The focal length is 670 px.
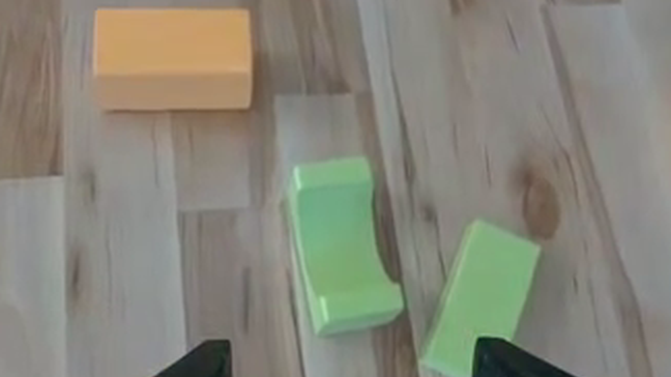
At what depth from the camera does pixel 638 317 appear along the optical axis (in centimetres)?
28.3

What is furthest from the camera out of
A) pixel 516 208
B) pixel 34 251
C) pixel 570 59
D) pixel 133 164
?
pixel 570 59

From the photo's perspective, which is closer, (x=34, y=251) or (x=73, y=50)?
(x=34, y=251)

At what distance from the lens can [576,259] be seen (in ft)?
0.946

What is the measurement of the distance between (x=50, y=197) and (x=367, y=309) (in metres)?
0.133

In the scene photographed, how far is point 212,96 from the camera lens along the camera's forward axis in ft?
0.911

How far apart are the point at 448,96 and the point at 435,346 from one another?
4.61 inches

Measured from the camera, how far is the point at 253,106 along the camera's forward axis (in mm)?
292

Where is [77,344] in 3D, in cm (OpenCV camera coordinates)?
(-9.7, 5.8, 24.2)

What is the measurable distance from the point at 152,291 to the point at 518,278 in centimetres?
14.3

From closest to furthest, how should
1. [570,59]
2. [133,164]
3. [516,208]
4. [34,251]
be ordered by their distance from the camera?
1. [34,251]
2. [133,164]
3. [516,208]
4. [570,59]

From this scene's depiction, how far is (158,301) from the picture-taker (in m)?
0.253

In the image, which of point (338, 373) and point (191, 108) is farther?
point (191, 108)

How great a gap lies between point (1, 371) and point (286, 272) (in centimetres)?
11.3

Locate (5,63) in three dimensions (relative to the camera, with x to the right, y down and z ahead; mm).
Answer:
(-139, -53, 281)

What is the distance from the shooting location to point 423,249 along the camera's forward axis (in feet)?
0.915

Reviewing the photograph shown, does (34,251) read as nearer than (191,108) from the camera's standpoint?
Yes

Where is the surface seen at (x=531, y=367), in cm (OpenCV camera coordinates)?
(2.7, 2.5, 9.1)

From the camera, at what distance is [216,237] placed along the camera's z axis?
26.7 cm

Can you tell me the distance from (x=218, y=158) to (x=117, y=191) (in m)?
0.043

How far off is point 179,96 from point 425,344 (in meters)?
0.140

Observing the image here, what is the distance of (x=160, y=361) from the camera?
0.801ft

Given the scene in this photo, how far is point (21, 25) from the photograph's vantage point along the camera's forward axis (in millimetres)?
289
